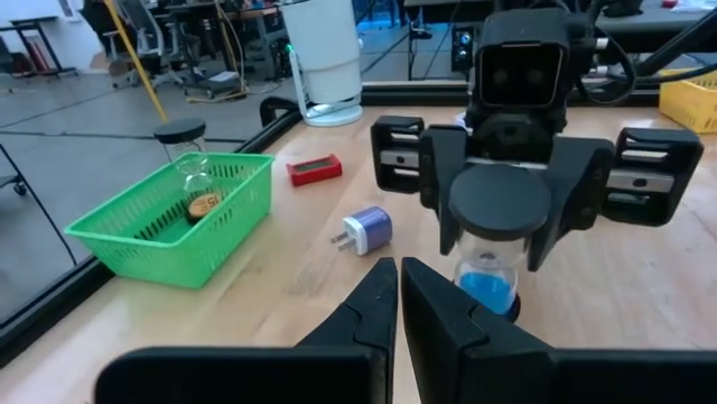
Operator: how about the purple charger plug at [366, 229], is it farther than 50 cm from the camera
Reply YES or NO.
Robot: NO
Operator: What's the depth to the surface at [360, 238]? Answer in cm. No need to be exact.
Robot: 30 cm
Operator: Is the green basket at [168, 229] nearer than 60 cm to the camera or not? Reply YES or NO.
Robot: YES
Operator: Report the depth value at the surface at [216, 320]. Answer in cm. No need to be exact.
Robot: 26 cm
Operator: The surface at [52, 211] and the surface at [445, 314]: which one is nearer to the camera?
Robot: The surface at [445, 314]
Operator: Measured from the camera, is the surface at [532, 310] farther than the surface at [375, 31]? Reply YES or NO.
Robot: NO
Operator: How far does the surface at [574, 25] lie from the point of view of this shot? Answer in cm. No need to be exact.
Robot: 19 cm
